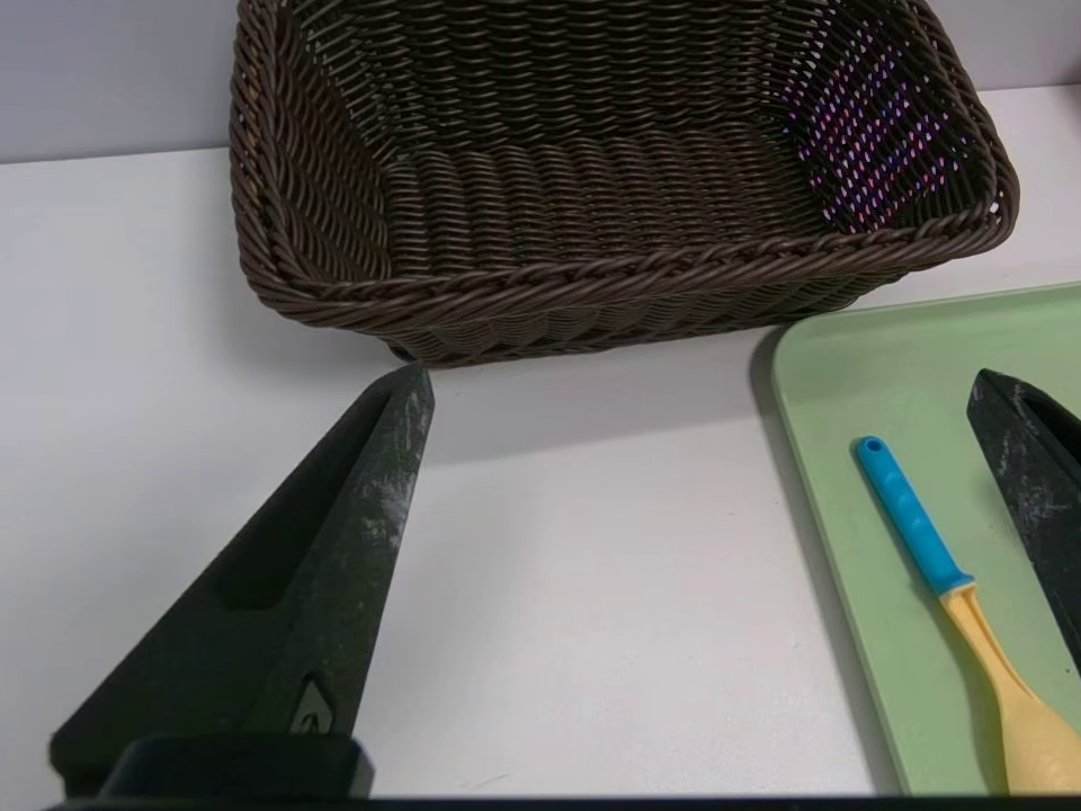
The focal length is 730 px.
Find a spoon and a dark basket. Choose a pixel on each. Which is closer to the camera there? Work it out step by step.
Spoon: at (941, 563), depth ≈ 30.5 cm
Dark basket: at (598, 192), depth ≈ 39.5 cm
Compare the depths: 30.5 < 39.5
Answer: spoon
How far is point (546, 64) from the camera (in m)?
0.38
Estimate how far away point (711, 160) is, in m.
0.41
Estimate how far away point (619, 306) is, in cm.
31.3
